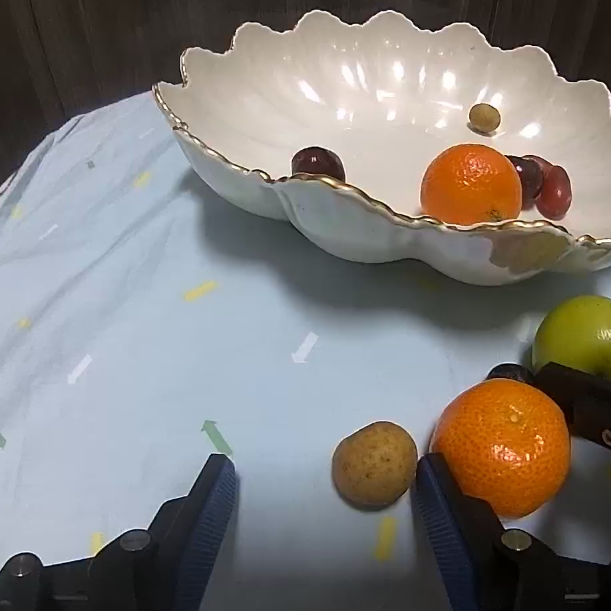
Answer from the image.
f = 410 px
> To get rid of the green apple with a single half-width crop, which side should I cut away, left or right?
Right.
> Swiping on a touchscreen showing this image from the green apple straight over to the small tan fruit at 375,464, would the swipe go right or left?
Left.
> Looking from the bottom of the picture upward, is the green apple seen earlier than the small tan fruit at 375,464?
No.
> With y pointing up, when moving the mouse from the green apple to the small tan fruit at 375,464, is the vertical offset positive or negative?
Negative.
